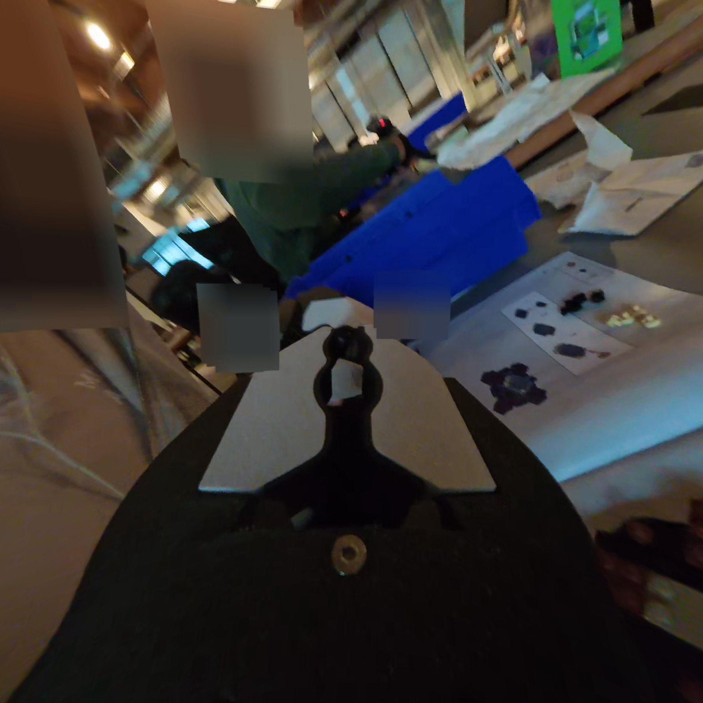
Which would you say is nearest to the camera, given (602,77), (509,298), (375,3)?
(509,298)

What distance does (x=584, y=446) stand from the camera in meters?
0.157

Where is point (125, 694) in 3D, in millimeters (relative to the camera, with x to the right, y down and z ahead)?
(-28, 43, 37)

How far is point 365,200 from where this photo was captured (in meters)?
1.244

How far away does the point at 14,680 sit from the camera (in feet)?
0.383

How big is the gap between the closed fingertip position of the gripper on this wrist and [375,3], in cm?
671.6

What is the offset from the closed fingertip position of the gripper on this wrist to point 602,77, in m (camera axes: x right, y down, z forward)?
(0.398, -0.423, 0.323)

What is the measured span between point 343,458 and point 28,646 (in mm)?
174

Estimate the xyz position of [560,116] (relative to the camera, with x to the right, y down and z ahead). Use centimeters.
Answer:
(34.2, -38.4, 48.2)

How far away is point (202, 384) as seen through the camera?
0.955ft

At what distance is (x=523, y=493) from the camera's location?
0.063 m

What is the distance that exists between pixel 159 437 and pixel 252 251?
3.196ft

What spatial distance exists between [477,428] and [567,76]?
81.5cm

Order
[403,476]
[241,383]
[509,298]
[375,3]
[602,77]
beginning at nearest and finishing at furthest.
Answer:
[403,476] → [241,383] → [509,298] → [602,77] → [375,3]

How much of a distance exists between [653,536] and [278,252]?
3.065 ft

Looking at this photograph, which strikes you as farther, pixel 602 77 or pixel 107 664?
pixel 602 77

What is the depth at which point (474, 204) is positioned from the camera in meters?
0.279

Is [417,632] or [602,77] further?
[602,77]

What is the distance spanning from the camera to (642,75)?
0.448m

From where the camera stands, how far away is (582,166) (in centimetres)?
34.9

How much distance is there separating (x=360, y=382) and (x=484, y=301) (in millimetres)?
214

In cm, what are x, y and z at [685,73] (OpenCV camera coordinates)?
(45.7, -38.1, 40.4)

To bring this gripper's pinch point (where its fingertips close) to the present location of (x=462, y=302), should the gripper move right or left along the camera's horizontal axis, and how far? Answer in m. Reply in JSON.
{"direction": "right", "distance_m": 0.126}

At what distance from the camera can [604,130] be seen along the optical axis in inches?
12.41

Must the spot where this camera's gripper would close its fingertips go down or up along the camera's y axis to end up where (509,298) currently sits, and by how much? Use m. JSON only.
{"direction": "up", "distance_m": 0.041}

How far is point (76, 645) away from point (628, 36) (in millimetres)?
3613

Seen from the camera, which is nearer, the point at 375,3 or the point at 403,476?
the point at 403,476
